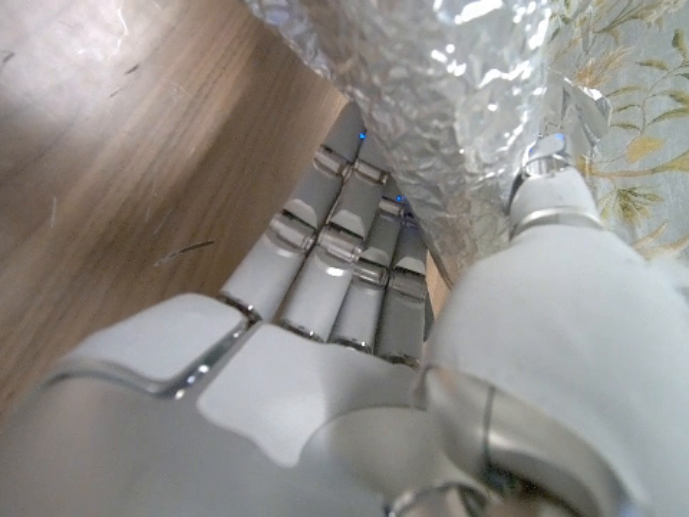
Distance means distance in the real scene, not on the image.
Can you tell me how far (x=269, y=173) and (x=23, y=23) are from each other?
5.39 inches

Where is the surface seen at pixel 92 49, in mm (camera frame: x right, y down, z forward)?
(-135, -104, 188)

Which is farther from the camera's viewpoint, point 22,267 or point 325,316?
point 22,267

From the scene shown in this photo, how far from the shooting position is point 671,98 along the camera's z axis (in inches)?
16.92

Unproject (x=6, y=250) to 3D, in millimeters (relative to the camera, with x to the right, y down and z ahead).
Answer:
(-152, -3, 159)

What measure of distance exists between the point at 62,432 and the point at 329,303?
6.4 centimetres

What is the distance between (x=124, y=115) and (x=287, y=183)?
11.2 cm

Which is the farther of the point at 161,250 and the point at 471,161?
the point at 161,250

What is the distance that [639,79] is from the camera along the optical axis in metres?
0.479

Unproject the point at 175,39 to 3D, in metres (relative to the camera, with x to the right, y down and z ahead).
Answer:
(-0.107, -0.129, 0.220)

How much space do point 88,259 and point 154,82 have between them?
0.344ft

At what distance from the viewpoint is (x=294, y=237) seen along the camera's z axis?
108mm

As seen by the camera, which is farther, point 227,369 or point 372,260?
point 372,260

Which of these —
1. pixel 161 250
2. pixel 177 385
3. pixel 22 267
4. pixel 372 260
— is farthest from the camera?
pixel 161 250

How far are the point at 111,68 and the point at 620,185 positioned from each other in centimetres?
58.9

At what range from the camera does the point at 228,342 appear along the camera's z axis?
0.073 metres

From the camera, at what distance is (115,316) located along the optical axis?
185 millimetres

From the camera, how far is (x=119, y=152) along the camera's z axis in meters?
0.193

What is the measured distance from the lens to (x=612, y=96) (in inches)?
19.91

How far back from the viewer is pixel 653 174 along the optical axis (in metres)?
0.411

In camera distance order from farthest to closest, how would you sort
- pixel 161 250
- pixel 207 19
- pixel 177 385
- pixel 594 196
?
pixel 594 196, pixel 207 19, pixel 161 250, pixel 177 385

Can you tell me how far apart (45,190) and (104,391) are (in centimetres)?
16.1

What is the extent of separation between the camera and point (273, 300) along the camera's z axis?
0.313ft
